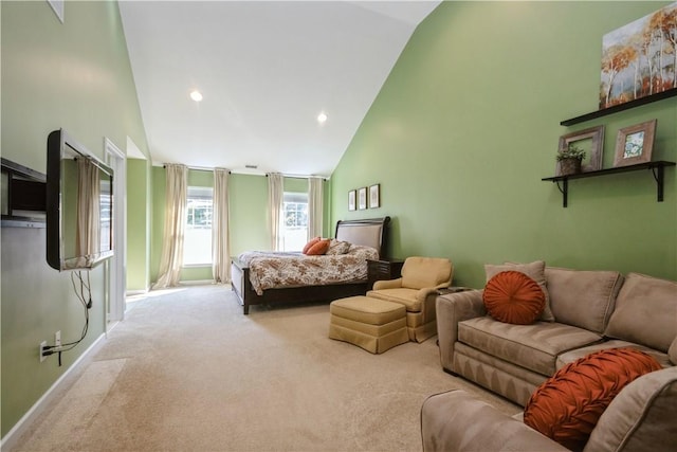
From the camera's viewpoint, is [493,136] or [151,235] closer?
[493,136]

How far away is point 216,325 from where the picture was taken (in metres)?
3.51

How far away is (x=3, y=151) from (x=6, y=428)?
1.44 m

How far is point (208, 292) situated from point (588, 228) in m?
5.33

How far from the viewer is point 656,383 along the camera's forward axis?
2.03 feet

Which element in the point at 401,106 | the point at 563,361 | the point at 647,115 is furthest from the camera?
the point at 401,106

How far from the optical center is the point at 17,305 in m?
1.65

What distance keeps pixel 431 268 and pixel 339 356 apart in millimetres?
1473

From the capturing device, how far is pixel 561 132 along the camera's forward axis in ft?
8.19

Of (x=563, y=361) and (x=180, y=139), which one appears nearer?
(x=563, y=361)

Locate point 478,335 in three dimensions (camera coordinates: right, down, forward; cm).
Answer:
(100, 77, 209)

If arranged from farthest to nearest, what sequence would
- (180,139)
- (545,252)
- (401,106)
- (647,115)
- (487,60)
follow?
(180,139), (401,106), (487,60), (545,252), (647,115)

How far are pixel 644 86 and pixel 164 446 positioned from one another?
12.2ft

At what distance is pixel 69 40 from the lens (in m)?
2.26

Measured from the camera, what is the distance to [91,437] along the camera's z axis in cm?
162

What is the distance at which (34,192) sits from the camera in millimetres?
1725

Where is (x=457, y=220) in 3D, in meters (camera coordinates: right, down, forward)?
(1.41, -0.06, 3.49)

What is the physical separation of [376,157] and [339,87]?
1.28 m

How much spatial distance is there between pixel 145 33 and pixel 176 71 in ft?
1.71

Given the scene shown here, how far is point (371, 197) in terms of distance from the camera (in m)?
5.21

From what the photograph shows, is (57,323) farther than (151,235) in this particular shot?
No

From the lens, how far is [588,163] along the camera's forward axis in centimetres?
230

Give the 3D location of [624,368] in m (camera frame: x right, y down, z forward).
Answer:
(0.80, 0.40, 0.82)
